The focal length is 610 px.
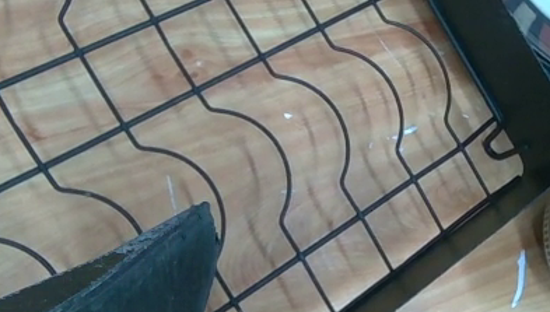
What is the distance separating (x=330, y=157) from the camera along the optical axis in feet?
1.050

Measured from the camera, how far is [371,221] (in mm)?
317

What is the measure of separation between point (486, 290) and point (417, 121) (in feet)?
0.337

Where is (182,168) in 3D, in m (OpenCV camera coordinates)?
(-0.042, 0.006, 0.302)

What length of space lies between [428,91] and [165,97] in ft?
0.474

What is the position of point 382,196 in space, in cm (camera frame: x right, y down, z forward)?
(5.7, 2.2, 31.7)

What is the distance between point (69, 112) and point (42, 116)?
11mm

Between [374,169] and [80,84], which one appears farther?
[374,169]

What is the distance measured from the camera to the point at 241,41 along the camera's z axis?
32.3 cm

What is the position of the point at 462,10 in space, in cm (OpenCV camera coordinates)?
(10.0, -7.8, 31.1)

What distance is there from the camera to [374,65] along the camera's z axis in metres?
0.336

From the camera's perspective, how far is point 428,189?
0.329 metres

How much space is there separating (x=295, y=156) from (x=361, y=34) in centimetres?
8.2

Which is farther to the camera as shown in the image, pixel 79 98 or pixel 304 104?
pixel 304 104

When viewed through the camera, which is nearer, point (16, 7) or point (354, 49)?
point (16, 7)

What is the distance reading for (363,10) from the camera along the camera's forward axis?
13.46 inches

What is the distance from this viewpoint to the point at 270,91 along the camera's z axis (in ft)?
1.052

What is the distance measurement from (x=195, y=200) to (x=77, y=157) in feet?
0.179

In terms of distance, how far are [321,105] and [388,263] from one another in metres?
0.091

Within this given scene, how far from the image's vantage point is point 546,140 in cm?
30.0

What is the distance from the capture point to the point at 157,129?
0.304 meters
